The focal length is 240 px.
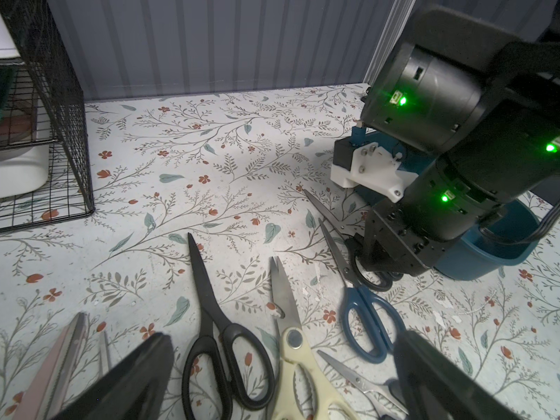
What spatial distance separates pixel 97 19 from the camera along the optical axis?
1.238 feet

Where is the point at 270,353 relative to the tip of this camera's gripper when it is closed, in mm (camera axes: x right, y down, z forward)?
(-9, 73, 120)

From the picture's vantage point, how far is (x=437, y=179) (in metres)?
0.176

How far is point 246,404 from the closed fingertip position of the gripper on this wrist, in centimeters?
12.8

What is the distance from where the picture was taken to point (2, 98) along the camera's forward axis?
0.216m

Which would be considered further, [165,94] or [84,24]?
[165,94]

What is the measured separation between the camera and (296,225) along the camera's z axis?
31.4 cm

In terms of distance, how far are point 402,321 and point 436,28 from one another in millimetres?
238

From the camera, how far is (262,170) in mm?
375

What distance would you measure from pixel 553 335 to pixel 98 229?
538 mm

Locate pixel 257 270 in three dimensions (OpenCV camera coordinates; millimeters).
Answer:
(-25, 63, 263)

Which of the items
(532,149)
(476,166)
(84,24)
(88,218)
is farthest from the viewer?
(84,24)

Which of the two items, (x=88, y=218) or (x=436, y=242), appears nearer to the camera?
(x=436, y=242)

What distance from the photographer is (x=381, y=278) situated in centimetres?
28.3

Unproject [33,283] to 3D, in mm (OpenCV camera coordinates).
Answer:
(-224, 63, 215)

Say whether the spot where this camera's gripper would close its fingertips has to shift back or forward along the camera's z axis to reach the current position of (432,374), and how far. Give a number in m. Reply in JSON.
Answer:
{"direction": "back", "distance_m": 0.023}

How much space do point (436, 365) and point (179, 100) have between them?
526mm

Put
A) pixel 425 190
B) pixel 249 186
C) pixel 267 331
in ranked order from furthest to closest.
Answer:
pixel 249 186 → pixel 267 331 → pixel 425 190

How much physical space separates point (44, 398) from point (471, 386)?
0.256 meters

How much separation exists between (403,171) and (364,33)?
61.3 centimetres

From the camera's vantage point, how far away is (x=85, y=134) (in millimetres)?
341

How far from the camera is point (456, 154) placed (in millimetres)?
161

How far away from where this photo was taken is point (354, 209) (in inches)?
13.90

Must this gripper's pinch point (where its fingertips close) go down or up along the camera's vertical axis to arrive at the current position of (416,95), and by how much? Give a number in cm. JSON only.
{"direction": "up", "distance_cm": 11.5}

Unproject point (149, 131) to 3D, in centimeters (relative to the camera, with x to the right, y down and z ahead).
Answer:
(-21.3, -12.0, 38.5)

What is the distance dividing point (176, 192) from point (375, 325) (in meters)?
0.278

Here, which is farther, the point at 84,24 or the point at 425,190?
the point at 84,24
